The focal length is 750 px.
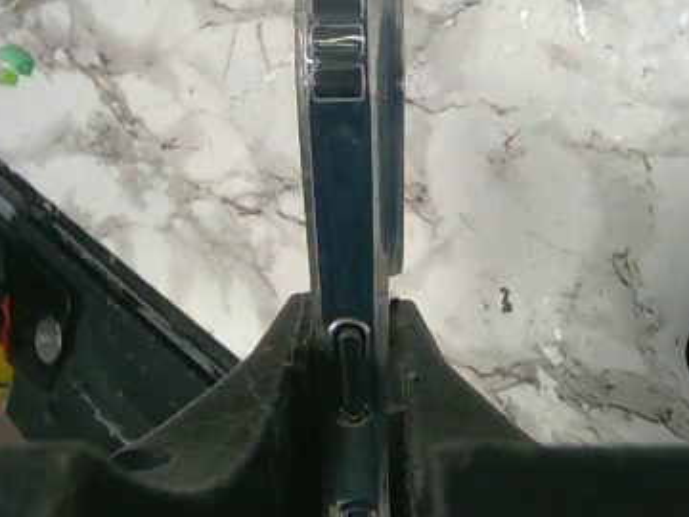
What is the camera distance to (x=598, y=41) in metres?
0.25

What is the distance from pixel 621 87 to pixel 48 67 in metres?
0.39

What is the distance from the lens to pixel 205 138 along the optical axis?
392 millimetres

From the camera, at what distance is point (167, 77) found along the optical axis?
415 millimetres

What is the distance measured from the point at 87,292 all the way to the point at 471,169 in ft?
0.92

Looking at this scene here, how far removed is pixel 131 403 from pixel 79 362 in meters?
0.05

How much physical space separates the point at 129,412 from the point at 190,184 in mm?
136

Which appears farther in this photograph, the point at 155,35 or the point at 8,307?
the point at 8,307

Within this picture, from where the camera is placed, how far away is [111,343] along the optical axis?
0.45 metres

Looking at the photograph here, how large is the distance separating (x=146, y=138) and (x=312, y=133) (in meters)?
0.35

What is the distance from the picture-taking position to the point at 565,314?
0.26 m

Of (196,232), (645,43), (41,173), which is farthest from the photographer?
(41,173)

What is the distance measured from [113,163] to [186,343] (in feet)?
0.40

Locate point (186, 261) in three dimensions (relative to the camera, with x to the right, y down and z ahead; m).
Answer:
(-0.083, 0.001, 0.403)

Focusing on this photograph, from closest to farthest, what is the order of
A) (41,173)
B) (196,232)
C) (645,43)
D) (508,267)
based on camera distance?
(645,43) → (508,267) → (196,232) → (41,173)

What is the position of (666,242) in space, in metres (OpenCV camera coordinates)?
(0.105, -0.005, 0.238)

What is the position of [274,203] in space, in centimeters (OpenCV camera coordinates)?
(-3.3, -2.6, 35.8)

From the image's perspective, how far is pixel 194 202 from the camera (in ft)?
1.31

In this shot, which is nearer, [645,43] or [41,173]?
[645,43]

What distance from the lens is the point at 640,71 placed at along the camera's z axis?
9.56 inches

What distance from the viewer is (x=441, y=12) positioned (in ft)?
0.97

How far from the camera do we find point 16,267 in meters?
0.51
